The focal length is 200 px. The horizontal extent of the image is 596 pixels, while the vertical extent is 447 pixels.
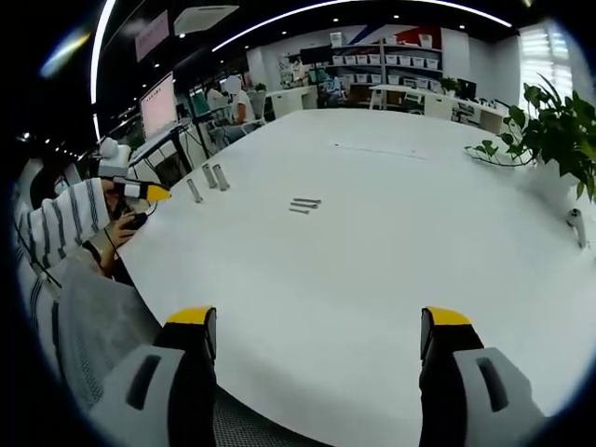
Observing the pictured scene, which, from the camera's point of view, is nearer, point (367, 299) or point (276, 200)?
point (367, 299)

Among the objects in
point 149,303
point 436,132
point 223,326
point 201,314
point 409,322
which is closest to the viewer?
point 201,314

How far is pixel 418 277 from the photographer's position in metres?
0.207

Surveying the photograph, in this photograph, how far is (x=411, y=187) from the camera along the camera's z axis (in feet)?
1.107

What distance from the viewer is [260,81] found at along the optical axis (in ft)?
14.484

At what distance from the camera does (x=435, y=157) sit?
1.377ft

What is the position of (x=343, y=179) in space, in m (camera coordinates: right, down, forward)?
(0.070, -0.094, 0.388)

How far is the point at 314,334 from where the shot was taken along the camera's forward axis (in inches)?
7.19

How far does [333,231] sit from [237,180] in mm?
304

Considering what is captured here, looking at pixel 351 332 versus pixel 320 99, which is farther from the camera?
pixel 320 99

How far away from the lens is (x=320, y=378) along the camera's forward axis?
0.482ft

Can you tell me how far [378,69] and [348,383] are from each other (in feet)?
17.478

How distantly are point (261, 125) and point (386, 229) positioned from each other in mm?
2216

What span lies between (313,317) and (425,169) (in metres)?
0.390

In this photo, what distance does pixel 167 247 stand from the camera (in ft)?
1.060

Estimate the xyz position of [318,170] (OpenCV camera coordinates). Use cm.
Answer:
(2.4, -12.3, 43.1)

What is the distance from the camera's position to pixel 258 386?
5.66 inches

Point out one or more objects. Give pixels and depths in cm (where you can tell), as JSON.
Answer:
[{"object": "striped sleeve", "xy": [65, 219]}, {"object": "metal pins", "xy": [209, 178], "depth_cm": 45.0}, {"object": "cotter pins", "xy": [304, 204], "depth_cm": 34.6}]
